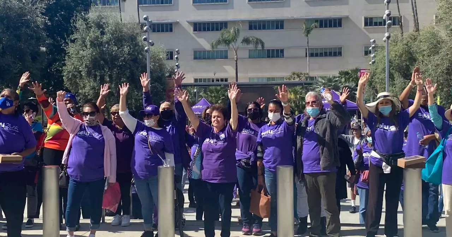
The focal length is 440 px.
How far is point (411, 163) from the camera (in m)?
4.63
